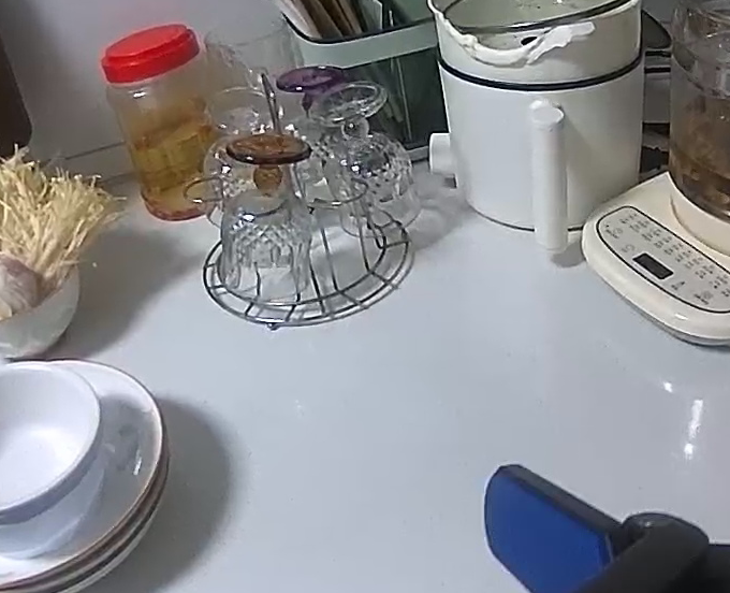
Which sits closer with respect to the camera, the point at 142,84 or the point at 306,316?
the point at 306,316

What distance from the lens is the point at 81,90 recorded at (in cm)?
75.3

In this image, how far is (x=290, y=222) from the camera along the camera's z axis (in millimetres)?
557

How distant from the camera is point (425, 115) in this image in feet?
2.45

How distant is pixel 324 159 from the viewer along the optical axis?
58.1cm

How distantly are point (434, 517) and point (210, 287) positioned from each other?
30.0cm

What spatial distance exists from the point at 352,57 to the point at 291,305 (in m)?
0.24

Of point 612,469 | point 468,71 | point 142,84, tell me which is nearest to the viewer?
point 612,469

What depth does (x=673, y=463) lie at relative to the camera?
0.45m

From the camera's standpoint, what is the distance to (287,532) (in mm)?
446

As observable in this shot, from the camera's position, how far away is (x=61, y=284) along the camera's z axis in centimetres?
56.9

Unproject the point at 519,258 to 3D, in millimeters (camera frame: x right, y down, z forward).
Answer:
(123, -30, 625)

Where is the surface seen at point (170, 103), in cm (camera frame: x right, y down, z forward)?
(-17.6, -17.8, 69.8)

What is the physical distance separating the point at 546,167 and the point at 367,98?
0.15 meters

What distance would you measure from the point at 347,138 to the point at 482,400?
0.22 metres

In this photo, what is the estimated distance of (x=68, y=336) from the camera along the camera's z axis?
623mm

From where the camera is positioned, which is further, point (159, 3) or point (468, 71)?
point (159, 3)

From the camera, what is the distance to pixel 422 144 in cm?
75.7

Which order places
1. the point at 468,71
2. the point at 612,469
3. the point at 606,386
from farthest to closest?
1. the point at 468,71
2. the point at 606,386
3. the point at 612,469

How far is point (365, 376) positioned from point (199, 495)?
0.14 metres

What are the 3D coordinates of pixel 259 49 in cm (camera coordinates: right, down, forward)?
(-8.8, -21.5, 66.5)

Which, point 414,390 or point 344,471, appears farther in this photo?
point 414,390

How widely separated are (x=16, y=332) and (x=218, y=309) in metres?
0.16
